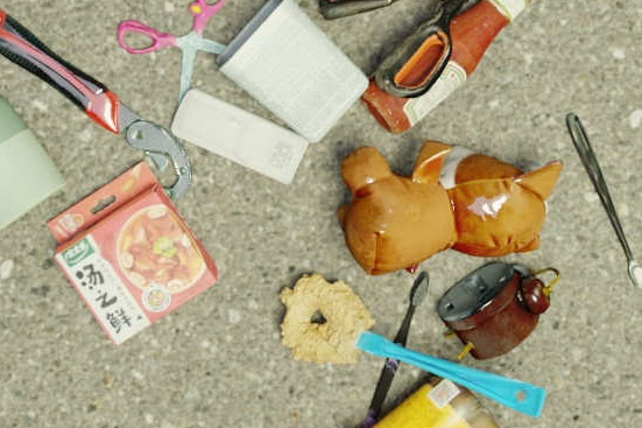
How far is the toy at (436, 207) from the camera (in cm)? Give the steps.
Edges: (337, 211), (554, 190)
Real size across the view ≈ 19.8 cm
Apparent size = sqrt((554 - 337)^2 + (211 - 190)^2) = 218 px
Focal length ≈ 1070 px
Distance = focal length * real size / apparent size = 1070 * 19.8 / 218 = 97.2 cm
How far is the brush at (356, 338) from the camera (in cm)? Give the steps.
Edges: (281, 328), (546, 393)
Real size across the view ≈ 24.5 cm
Apparent size = sqrt((546 - 281)^2 + (393 - 328)^2) = 273 px
Distance = focal length * real size / apparent size = 1070 * 24.5 / 273 = 96.0 cm
